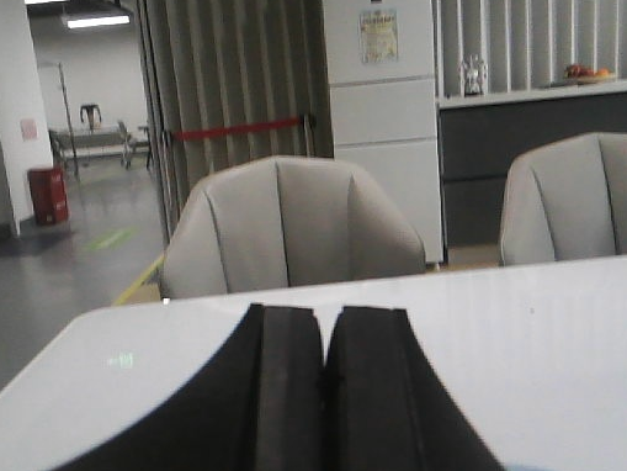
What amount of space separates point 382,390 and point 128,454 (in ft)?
0.118

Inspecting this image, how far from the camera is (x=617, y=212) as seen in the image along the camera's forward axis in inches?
43.57

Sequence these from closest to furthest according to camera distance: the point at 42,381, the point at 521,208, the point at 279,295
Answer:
the point at 42,381, the point at 279,295, the point at 521,208

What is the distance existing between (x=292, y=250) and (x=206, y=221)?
18.1cm

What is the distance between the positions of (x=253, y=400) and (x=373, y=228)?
1.070 metres

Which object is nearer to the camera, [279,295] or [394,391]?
[394,391]

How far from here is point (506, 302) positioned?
0.782 meters

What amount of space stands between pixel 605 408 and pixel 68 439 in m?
0.476

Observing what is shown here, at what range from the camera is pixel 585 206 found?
1.102 metres

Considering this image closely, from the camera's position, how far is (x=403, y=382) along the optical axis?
0.091m

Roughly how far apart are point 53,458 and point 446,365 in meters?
0.377

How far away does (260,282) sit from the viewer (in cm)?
118.8

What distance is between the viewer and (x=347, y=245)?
1.180 metres

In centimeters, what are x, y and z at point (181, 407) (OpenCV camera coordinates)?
(-1.7, 2.3, 8.2)

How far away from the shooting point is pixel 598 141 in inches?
44.86

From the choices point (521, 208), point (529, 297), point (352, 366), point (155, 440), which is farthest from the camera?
point (521, 208)

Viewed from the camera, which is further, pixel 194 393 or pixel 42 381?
pixel 42 381

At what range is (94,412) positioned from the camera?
613 mm

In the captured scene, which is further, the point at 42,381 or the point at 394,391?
the point at 42,381

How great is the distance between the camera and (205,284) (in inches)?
43.81

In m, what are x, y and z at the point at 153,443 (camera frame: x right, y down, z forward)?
(-0.019, 0.025, 0.074)

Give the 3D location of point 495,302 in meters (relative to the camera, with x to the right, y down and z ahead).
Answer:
(0.237, 0.087, 0.786)
